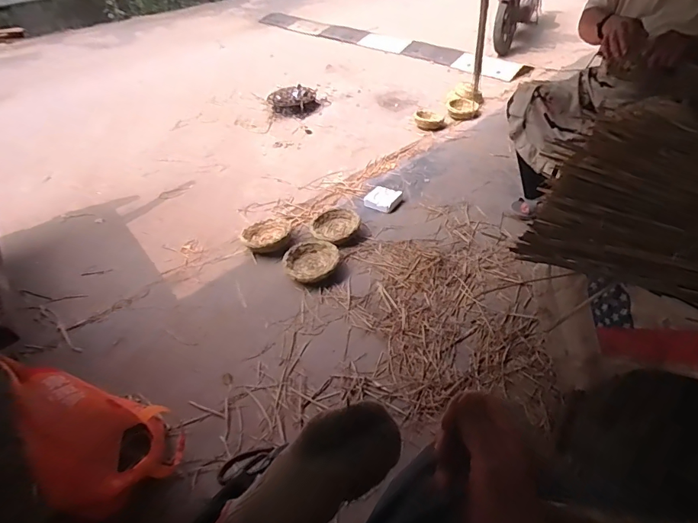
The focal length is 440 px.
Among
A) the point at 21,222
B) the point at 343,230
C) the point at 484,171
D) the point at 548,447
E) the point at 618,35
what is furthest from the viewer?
the point at 21,222

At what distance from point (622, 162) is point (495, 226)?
0.933 m

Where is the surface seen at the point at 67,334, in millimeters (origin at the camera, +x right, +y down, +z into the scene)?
(-899, 235, 1505)

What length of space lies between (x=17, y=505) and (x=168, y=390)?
0.357m

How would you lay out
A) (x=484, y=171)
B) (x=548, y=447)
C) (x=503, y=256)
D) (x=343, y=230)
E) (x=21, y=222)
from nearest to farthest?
(x=548, y=447)
(x=503, y=256)
(x=343, y=230)
(x=484, y=171)
(x=21, y=222)

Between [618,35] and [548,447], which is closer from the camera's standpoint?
[548,447]

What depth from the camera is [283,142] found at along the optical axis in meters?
2.510

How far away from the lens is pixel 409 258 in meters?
1.545

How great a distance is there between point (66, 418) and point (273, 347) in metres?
0.504

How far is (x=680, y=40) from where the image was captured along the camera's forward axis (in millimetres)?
1131

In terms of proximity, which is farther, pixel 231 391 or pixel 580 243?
pixel 231 391

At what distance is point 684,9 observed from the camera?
118.4cm

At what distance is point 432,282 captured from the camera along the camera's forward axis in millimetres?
1431

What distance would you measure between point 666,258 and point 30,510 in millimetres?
1325

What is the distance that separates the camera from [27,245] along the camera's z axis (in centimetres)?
192.3

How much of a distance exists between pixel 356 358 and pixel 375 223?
2.207 feet

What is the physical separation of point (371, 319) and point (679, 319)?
0.882 meters

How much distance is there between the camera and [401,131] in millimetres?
2403

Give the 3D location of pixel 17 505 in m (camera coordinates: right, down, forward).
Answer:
(-0.700, 0.520, 1.005)

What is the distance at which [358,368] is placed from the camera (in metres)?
1.211

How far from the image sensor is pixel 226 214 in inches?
77.93

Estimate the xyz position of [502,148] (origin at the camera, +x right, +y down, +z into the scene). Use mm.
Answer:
(754, -557, 2083)
